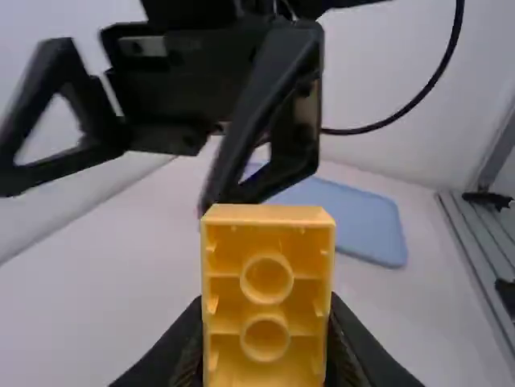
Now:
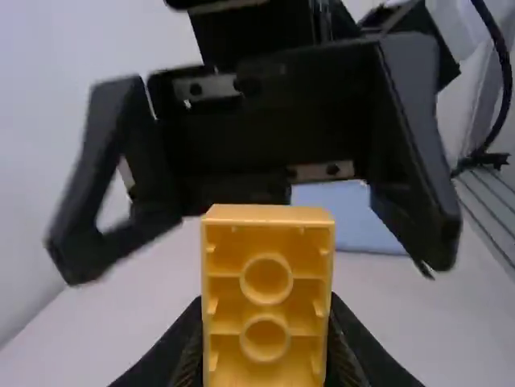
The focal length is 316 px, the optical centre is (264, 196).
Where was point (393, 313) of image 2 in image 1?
[369, 315]
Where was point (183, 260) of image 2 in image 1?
[185, 223]
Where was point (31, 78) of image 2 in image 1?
[84, 17]
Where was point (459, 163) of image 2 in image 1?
[464, 194]
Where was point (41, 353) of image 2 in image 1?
[43, 274]
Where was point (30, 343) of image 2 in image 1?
[34, 262]
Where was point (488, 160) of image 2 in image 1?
[489, 199]
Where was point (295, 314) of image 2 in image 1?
moved
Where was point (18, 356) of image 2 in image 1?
[22, 272]
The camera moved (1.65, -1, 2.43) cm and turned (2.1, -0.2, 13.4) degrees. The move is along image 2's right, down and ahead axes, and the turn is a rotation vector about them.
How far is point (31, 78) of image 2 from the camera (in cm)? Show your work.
In image 1: (84, 17)
Lens distortion: small
Corrected for the turn = (84, 17) rotated by (-2.1, 0.2, -13.4) degrees = (54, 77)
Disparity in x = 54 − 31 = 23 px
Pixels from centre = 54 − 264 = -210 px
Depth = (focal length × move right − pixels from centre × move ahead) / disparity = (316 × 1.65 − (-210) × 2.43) / 23 = (521.4 − (-510.3)) / 23 = 1031.7 / 23 = 44.9 cm
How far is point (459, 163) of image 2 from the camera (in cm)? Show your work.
In image 1: (464, 194)
Lens distortion: small
Corrected for the turn = (464, 194) rotated by (-2.1, 0.2, -13.4) degrees = (461, 159)
Disparity in y = 159 − 163 = -4 px, too small to triangulate
Depth by eye ≈ 82.5 cm
